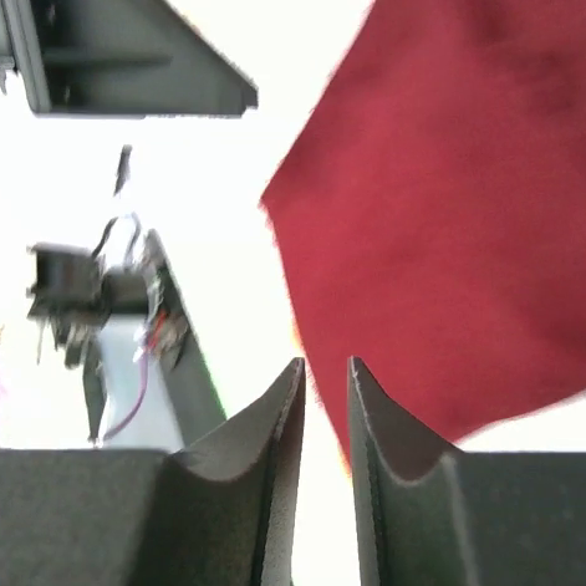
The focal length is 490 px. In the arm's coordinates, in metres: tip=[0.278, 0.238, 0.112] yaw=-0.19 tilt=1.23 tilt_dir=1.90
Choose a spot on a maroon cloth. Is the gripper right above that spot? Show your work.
Maroon cloth: pixel (497, 199)
Going straight down, the gripper lands at: (506, 361)
Error right in the picture: about 0.001 m
Error up in the picture: about 0.067 m
Picture right, in the arm's axes = (cos(yaw), sin(yaw)) = (cos(-0.19), sin(-0.19)) = (0.982, -0.189)
Picture up, in the arm's axes = (-sin(yaw), cos(yaw)) = (0.189, 0.982)
Move = error right * picture right + error up * picture up = 0.001 * (0.982, -0.189) + 0.067 * (0.189, 0.982) = (0.014, 0.066) m
New position = tip + move = (0.278, 0.238) + (0.014, 0.066) = (0.292, 0.304) m
Distance to move = sqrt(0.014^2 + 0.066^2) = 0.067 m
Lined up (within 0.02 m)? 0.067 >= 0.02, so no
